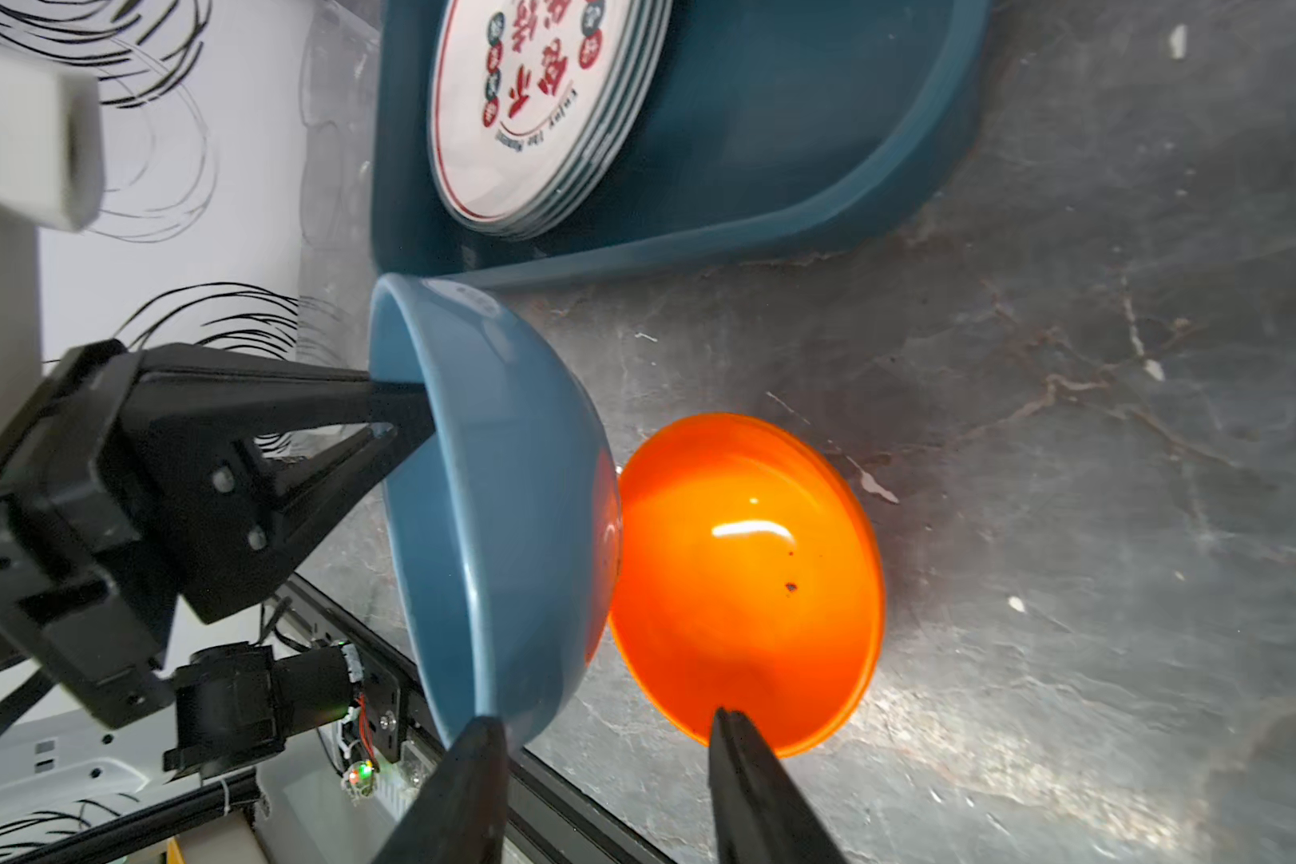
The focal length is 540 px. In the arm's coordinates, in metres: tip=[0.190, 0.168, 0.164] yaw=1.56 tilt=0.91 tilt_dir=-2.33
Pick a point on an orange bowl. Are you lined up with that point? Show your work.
Orange bowl: at (746, 603)
Going straight down, the gripper lands at: (847, 613)
Gap right in the image ≈ -0.045 m
Gap up in the image ≈ -0.004 m
Image right, in the arm's axes = (cos(yaw), sin(yaw)) = (cos(1.56), sin(1.56)) = (0.011, 1.000)
Image up, in the arm's axes = (-sin(yaw), cos(yaw)) = (-1.000, 0.011)
Move = gap right × image right + gap up × image up = -0.045 × (0.011, 1.000) + (-0.004) × (-1.000, 0.011) = (0.004, -0.045) m
New position = tip + move = (0.190, 0.168) + (0.004, -0.045) = (0.194, 0.123) m
Distance to move = √(0.004² + (-0.045)²) = 0.045 m
Lined up (within 0.02 m)? 0.045 ≥ 0.02, so no
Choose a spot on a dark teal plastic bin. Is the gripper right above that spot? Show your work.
Dark teal plastic bin: at (805, 127)
Going straight down, the gripper lands at: (847, 613)
Gap right in the image ≈ -0.015 m
Gap up in the image ≈ 0.183 m
Image right, in the arm's axes = (cos(yaw), sin(yaw)) = (cos(1.56), sin(1.56)) = (0.011, 1.000)
Image up, in the arm's axes = (-sin(yaw), cos(yaw)) = (-1.000, 0.011)
Move = gap right × image right + gap up × image up = -0.015 × (0.011, 1.000) + 0.183 × (-1.000, 0.011) = (-0.183, -0.013) m
New position = tip + move = (0.190, 0.168) + (-0.183, -0.013) = (0.007, 0.155) m
Distance to move = √((-0.183)² + (-0.013)²) = 0.183 m
Lined up (within 0.02 m)? 0.183 ≥ 0.02, so no
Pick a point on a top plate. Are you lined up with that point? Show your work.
Top plate: at (538, 13)
Going straight down, the gripper lands at: (847, 613)
Gap right in the image ≈ -0.156 m
Gap up in the image ≈ 0.300 m
Image right, in the arm's axes = (cos(yaw), sin(yaw)) = (cos(1.56), sin(1.56)) = (0.011, 1.000)
Image up, in the arm's axes = (-sin(yaw), cos(yaw)) = (-1.000, 0.011)
Move = gap right × image right + gap up × image up = -0.156 × (0.011, 1.000) + 0.300 × (-1.000, 0.011) = (-0.302, -0.153) m
New position = tip + move = (0.190, 0.168) + (-0.302, -0.153) = (-0.112, 0.015) m
Distance to move = √((-0.302)² + (-0.153)²) = 0.339 m
Lined up (within 0.02 m)? 0.339 ≥ 0.02, so no
